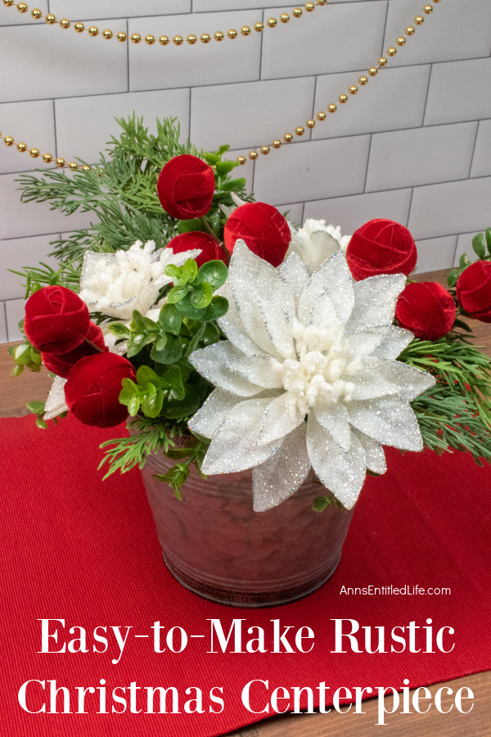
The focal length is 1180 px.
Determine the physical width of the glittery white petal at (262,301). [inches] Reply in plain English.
Measured across, the glittery white petal at (262,301) comes to 1.2 inches.
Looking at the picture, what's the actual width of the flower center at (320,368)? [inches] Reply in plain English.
To grasp the flower center at (320,368), the gripper must open about 1.9 inches.
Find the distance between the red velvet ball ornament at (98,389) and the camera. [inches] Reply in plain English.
The photo places the red velvet ball ornament at (98,389) at a depth of 24.2 inches.
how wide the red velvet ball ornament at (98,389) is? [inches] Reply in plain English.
Edge to edge, the red velvet ball ornament at (98,389) spans 1.5 inches.
